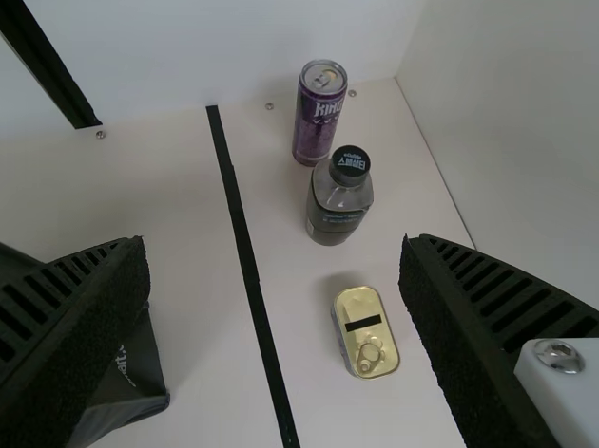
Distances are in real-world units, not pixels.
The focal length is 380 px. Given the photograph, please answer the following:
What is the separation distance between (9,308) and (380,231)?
47.7 centimetres

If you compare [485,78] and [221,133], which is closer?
[485,78]

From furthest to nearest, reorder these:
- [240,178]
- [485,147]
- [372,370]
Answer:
[240,178], [485,147], [372,370]

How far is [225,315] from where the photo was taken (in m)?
0.46

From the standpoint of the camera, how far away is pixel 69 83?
0.48m

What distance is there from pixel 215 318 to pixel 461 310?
0.41 m

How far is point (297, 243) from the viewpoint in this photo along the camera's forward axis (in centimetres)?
50.4

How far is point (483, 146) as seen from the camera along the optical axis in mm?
468

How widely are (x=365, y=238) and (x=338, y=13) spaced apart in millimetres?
305

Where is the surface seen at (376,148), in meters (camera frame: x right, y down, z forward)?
(0.119, -0.117, 0.576)

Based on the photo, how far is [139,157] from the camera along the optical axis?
0.54 meters

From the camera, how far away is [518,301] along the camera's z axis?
0.257 feet

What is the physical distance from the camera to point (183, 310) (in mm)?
459

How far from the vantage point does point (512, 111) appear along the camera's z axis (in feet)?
1.35

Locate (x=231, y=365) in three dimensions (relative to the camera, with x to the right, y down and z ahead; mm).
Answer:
(-80, 167, 438)

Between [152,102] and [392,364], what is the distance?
1.581 ft

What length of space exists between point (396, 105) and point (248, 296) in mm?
389

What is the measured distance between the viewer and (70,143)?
542 mm

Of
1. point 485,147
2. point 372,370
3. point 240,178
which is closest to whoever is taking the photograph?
point 372,370

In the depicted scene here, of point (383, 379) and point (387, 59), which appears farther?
point (387, 59)

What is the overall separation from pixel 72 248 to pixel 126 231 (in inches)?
2.74

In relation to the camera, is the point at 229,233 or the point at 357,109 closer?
the point at 229,233

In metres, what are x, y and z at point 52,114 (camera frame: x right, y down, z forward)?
(-0.346, -0.154, 0.518)
